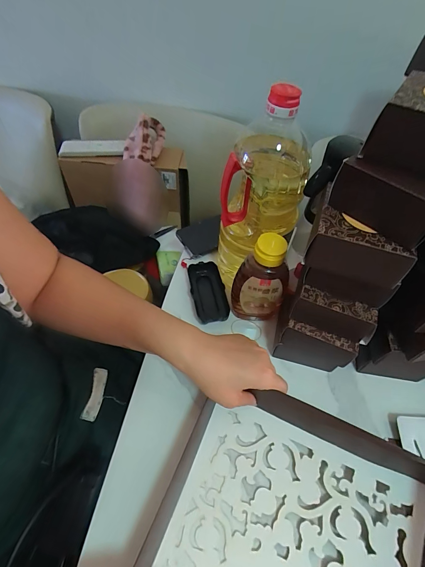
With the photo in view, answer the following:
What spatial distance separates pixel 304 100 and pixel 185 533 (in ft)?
1.872

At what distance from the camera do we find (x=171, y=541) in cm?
31.4

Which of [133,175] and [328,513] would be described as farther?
[133,175]

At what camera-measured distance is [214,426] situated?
38.1cm

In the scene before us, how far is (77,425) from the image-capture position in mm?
378

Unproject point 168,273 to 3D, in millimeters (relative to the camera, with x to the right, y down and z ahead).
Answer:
(-95, -22, 648)

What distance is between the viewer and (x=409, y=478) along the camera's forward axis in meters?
0.333

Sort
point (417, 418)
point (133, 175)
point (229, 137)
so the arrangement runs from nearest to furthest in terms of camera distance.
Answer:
1. point (417, 418)
2. point (133, 175)
3. point (229, 137)

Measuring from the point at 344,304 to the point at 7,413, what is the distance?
368 millimetres

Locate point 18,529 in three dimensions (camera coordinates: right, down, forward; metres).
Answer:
(-0.199, 0.252, 0.308)

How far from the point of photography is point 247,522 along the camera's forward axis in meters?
0.325

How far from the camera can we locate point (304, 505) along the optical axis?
0.332 metres

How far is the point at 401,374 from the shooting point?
0.419m

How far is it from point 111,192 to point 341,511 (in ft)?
2.205

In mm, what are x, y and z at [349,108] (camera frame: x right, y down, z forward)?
(217, -276, 472)

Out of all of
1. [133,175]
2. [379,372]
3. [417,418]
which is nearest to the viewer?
[417,418]

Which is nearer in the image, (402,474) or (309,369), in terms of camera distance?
(402,474)

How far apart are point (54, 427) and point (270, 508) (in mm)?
263

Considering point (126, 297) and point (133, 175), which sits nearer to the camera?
point (126, 297)

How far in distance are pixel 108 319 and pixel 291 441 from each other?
0.265 meters

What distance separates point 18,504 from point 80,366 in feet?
0.511

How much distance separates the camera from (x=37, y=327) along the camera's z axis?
1.237 ft

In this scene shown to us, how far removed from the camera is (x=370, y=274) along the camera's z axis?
0.288 metres
